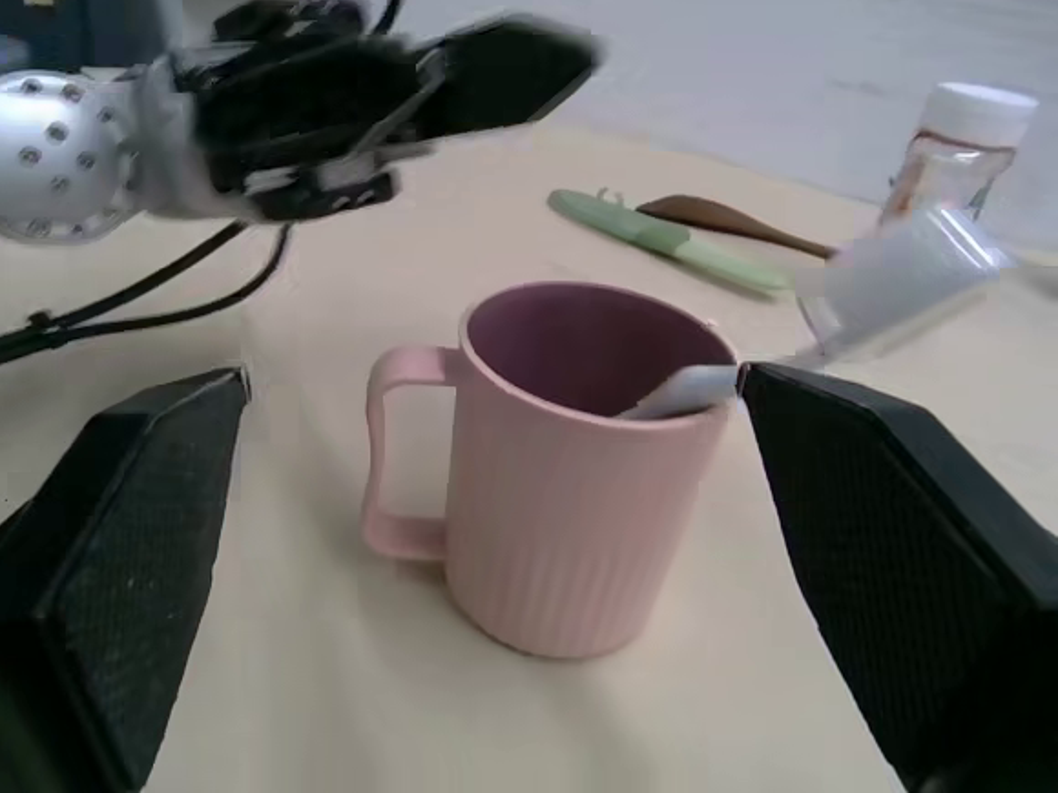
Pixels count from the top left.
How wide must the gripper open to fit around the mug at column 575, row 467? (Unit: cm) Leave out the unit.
9.7

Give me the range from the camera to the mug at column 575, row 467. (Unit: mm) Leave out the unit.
184

